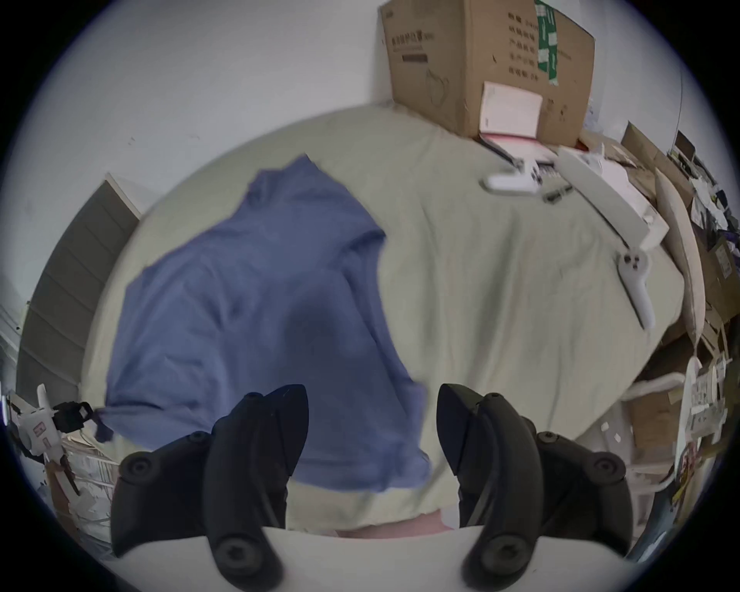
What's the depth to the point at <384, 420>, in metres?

approximately 0.171 m

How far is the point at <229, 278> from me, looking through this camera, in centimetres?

approximately 27.6 cm

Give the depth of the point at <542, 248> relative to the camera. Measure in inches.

approximately 9.3 in

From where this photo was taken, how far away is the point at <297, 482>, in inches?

approximately 6.1 in

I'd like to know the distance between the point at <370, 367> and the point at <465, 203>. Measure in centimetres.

approximately 27.0 cm

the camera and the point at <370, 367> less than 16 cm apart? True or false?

false

